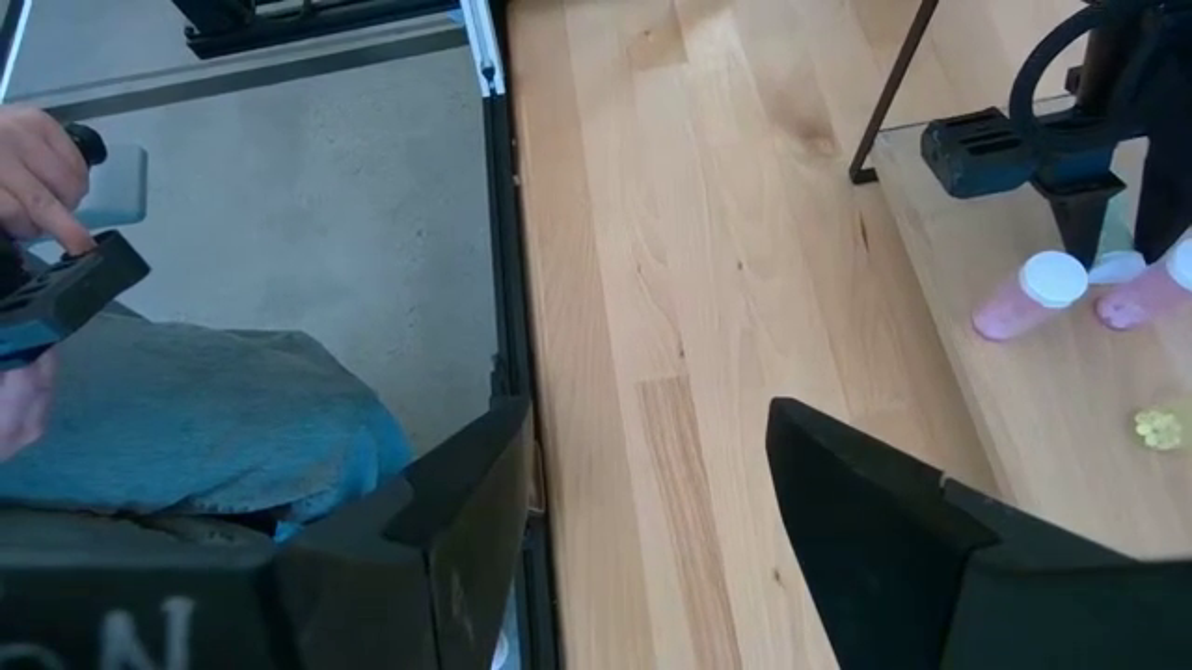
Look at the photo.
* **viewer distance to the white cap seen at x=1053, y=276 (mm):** 284
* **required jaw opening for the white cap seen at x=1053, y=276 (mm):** 27
